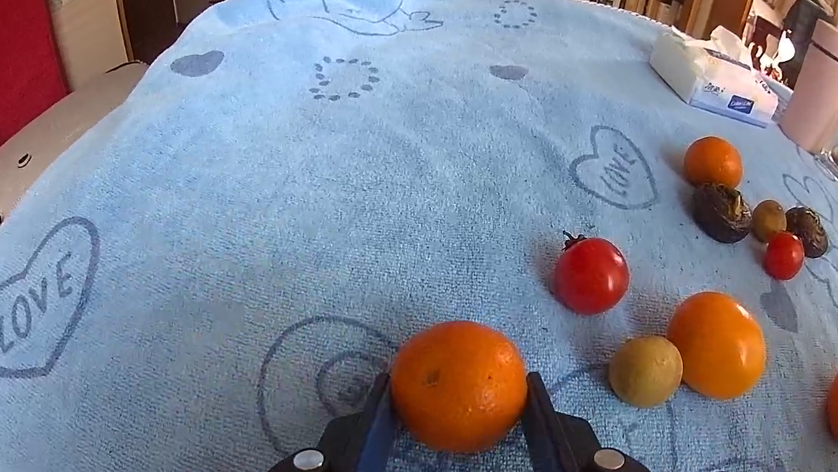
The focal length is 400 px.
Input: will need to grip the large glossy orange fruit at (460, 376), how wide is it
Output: 1.4 inches
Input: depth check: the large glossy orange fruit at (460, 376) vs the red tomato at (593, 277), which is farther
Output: The red tomato
